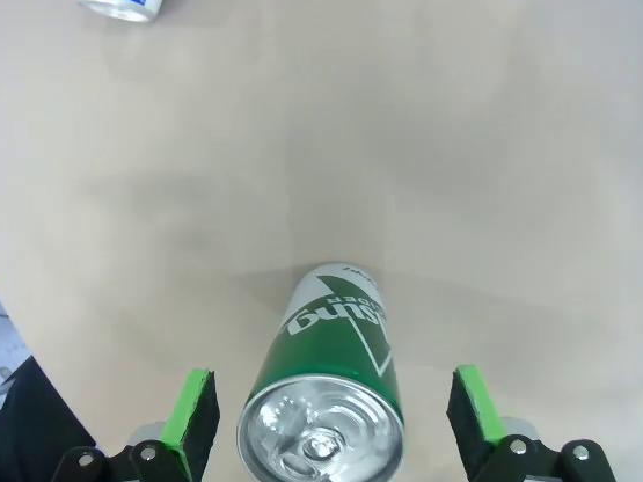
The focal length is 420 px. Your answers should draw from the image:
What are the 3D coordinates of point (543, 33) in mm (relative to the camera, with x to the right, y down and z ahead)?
(130, -122, 200)

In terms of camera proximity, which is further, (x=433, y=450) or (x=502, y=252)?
(x=433, y=450)

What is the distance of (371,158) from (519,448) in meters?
0.168

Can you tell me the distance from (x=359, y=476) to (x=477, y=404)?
4.4cm

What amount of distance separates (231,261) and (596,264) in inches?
8.89

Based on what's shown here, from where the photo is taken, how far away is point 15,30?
22.0 centimetres

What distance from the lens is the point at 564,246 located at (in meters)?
0.224

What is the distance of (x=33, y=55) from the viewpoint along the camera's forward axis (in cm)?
22.4

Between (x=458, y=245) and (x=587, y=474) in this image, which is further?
(x=458, y=245)

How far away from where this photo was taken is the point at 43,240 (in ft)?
0.815

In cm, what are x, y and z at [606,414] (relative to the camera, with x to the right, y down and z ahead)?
(21.6, 12.6, 24.4)

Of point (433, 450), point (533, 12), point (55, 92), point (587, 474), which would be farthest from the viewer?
point (433, 450)

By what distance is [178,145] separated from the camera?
0.230 metres

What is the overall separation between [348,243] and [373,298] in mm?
46

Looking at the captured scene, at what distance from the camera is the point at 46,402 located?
0.547 m

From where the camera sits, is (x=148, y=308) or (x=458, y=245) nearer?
(x=458, y=245)

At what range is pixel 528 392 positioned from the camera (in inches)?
9.61

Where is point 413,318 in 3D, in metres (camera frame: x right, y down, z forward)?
(0.054, 0.045, 0.240)

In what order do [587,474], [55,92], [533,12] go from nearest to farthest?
[587,474] < [533,12] < [55,92]

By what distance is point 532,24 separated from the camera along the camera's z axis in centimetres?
20.0

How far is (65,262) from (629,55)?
1.305ft

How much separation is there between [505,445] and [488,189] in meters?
0.161

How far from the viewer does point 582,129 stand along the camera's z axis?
0.210 m
